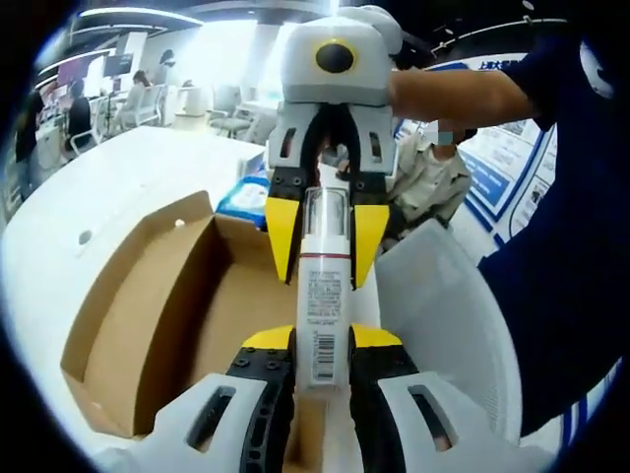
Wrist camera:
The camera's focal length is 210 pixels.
The nearer to the camera, of the white pump bottle at (323,296) and the seated person at (433,168), is the white pump bottle.
The range from the camera to point (465,241) is 1.222 meters.
When point (335,237) and point (173,243) are compared by distance to the camera, the closer is point (335,237).
The distance separating point (465,241) and the white pump bottle at (323,296) is roughly 1.510 meters.
From the camera's viewpoint, the farther of point (188,117) and point (402,179) is point (188,117).
In camera coordinates, point (173,118) has a depth of 2.840 meters.
In this image, the depth of point (222,91) is roughly 2.074 meters.
